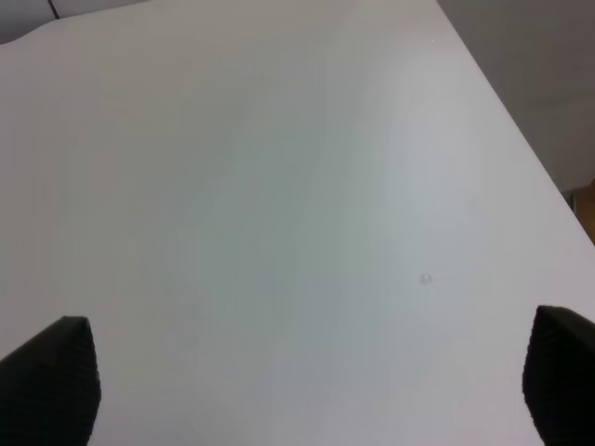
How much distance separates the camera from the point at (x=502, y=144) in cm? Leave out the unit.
48.0

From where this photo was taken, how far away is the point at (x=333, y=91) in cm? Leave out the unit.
53.5

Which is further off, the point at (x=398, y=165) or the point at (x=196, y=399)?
point at (x=398, y=165)

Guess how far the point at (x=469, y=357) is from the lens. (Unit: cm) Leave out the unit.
36.5

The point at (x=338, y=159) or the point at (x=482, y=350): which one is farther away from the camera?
point at (x=338, y=159)

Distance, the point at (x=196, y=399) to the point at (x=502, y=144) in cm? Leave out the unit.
32.3

